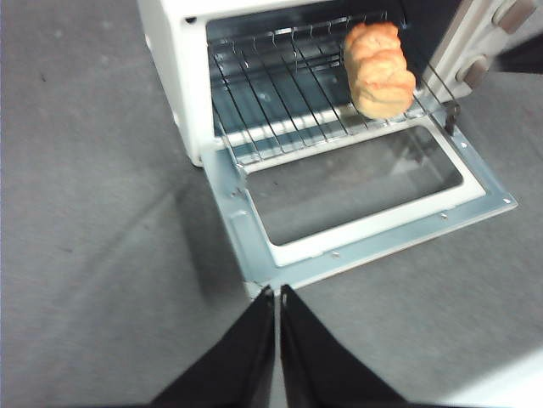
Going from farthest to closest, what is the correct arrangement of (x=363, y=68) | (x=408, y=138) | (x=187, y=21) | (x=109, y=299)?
(x=408, y=138) > (x=363, y=68) > (x=109, y=299) > (x=187, y=21)

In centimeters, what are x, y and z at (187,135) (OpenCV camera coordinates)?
(-8.6, -6.5, 36.3)

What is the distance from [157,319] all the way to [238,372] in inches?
11.85

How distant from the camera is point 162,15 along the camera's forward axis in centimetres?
27.4

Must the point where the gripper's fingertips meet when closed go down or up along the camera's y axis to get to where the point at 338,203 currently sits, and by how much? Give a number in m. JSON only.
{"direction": "up", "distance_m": 0.031}

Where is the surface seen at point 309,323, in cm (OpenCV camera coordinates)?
(0.8, 2.9, 9.3)

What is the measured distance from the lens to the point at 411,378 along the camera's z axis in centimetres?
34.5

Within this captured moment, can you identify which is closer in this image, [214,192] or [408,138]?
[214,192]

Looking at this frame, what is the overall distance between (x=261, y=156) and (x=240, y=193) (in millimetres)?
54

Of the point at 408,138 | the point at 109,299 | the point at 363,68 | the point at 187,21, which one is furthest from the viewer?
the point at 408,138

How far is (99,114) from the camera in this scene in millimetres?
454

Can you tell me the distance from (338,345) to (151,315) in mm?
302

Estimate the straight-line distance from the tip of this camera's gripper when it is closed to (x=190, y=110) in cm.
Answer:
24.1

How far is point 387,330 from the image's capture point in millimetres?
364

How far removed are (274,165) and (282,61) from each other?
12.1 cm

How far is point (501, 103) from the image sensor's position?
53.0 centimetres

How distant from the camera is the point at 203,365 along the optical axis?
0.254 feet

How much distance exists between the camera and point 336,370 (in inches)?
2.92

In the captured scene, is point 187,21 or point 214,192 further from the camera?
point 214,192

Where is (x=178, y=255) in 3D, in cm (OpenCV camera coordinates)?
(-9.8, 5.0, 38.0)

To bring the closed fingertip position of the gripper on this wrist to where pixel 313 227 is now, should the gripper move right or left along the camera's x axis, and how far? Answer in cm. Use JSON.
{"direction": "right", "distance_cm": 3.7}

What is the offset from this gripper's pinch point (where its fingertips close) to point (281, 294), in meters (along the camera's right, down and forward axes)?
(0.000, -0.004, -0.012)

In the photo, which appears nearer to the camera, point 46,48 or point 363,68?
point 363,68

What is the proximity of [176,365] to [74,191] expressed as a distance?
0.684ft

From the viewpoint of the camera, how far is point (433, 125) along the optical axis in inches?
19.09

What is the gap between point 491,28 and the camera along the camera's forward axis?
1.281 feet

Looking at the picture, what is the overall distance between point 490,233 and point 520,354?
12.6cm
